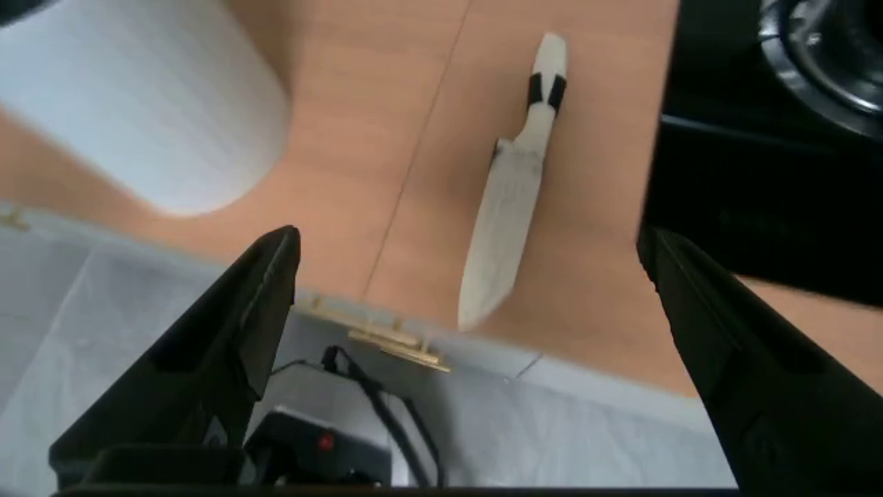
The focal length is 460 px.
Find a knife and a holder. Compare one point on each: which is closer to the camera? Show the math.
Knife: at (511, 207), depth ~ 36.4 cm
Holder: at (152, 112), depth ~ 28.8 cm
Comparison: 28.8 < 36.4
Answer: holder
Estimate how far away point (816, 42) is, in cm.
39.5
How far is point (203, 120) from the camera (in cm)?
32.4
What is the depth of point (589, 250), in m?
0.36
